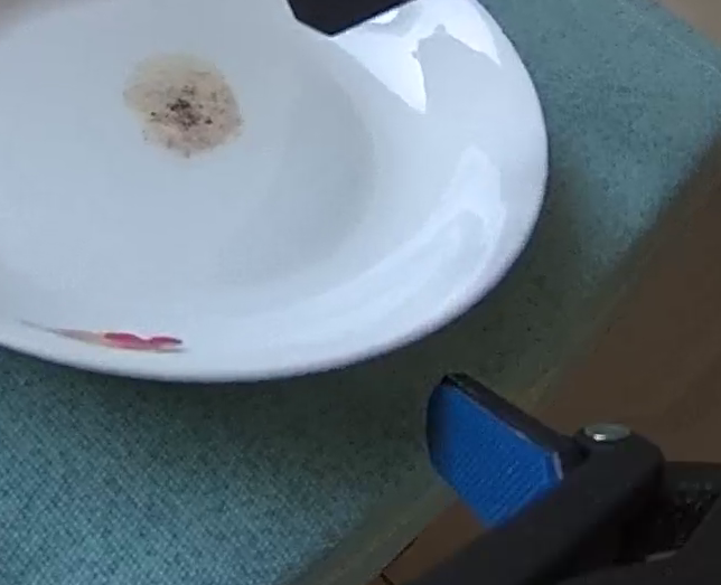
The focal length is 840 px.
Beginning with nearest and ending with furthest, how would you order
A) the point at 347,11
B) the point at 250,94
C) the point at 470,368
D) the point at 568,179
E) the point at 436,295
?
the point at 347,11 < the point at 436,295 < the point at 470,368 < the point at 250,94 < the point at 568,179

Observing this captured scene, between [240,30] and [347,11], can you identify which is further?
[240,30]

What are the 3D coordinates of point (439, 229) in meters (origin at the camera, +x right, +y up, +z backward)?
(0.018, 0.014, -0.185)

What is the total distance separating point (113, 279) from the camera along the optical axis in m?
0.166

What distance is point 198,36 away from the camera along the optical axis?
22.2cm

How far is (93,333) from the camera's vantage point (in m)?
0.150

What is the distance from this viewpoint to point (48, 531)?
137mm

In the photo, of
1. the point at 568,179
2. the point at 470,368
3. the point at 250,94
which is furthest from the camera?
the point at 568,179

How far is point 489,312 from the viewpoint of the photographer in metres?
0.197

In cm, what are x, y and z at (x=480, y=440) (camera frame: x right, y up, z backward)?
(1.9, -2.3, -12.8)

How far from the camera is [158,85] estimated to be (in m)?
0.206

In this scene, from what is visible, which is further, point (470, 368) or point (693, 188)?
point (693, 188)

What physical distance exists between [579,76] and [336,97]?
10.0 cm

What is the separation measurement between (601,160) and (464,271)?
0.340ft

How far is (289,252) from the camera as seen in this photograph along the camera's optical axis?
18.3 cm

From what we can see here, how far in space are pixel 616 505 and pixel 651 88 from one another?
8.99 inches

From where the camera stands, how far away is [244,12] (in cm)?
23.4

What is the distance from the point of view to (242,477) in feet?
0.508

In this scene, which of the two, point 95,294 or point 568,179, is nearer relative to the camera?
point 95,294

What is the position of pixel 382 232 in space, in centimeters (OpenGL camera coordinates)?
(0.5, 1.4, -19.2)

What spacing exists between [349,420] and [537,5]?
196 millimetres

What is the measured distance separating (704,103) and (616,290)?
112 mm

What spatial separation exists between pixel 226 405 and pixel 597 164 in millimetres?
141
